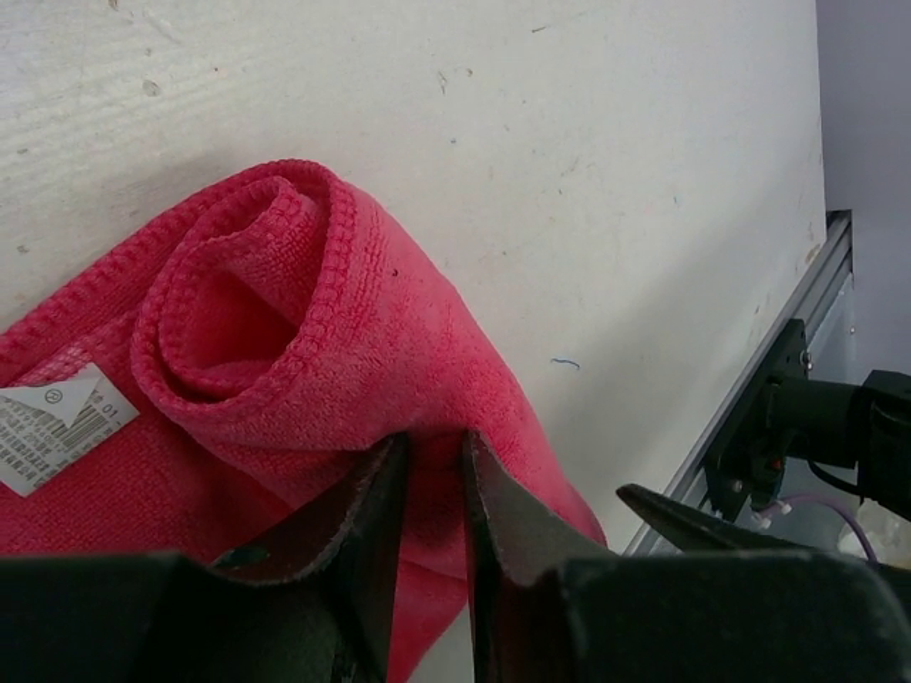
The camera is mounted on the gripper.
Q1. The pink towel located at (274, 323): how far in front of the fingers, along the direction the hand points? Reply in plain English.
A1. Approx. 1 centimeter.

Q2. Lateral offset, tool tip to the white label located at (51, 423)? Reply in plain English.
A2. About 8 centimeters left.

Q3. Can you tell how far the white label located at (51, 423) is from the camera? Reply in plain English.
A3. Roughly 11 centimeters from the viewpoint.

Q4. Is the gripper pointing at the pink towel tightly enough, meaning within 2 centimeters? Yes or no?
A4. No

